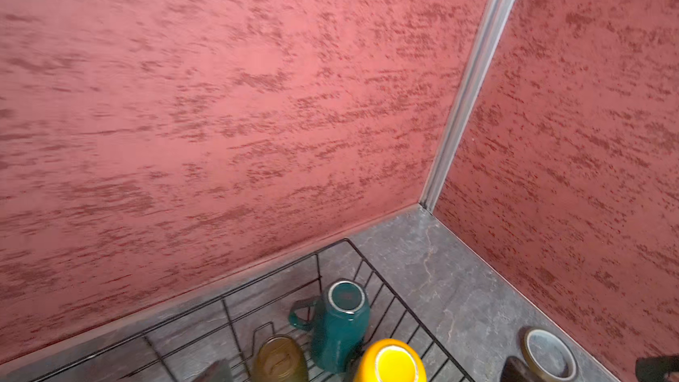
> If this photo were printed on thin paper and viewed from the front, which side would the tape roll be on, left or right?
Right
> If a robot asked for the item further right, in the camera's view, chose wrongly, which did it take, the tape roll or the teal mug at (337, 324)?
The teal mug
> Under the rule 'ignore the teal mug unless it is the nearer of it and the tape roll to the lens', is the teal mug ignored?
No
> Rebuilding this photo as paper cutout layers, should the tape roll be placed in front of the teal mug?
No
